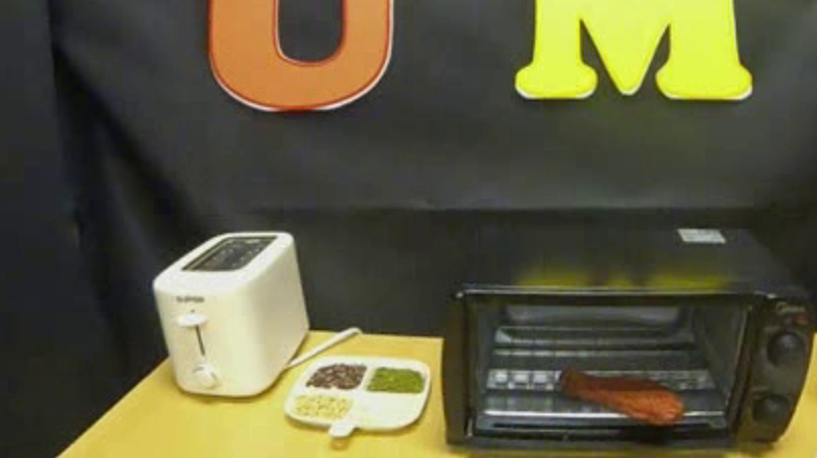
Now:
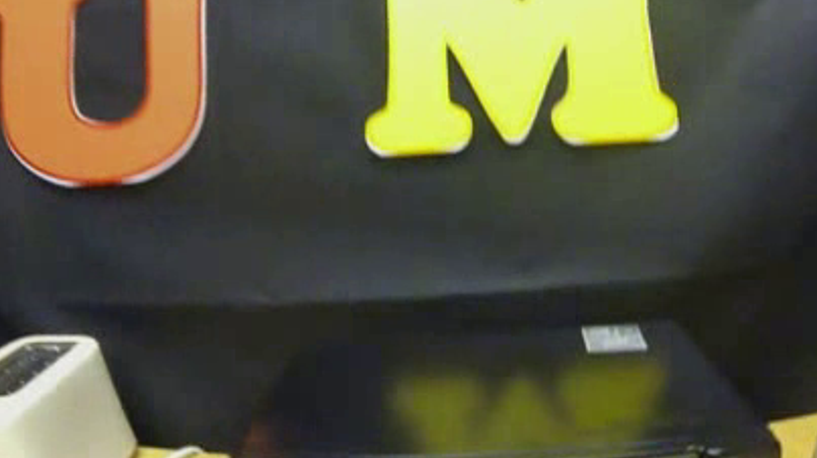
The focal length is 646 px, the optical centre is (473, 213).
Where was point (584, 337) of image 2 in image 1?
[680, 233]
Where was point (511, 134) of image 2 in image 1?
[626, 88]
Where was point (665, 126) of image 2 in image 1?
[742, 90]
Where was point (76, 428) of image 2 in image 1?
[274, 305]
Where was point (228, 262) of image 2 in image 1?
[401, 177]
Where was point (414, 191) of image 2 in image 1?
[550, 128]
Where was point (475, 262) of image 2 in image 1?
[594, 185]
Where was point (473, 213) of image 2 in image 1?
[594, 147]
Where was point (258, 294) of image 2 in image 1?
[424, 203]
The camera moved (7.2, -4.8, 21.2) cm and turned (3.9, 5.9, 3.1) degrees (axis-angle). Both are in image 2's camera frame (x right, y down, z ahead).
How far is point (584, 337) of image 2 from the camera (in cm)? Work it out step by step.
Same point in image 1: (680, 233)
Lens distortion: too large to triangulate
Depth by eye ≈ 48.7 cm
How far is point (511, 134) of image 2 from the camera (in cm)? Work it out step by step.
Same point in image 1: (626, 88)
Lens distortion: too large to triangulate
Depth by eye ≈ 68.3 cm
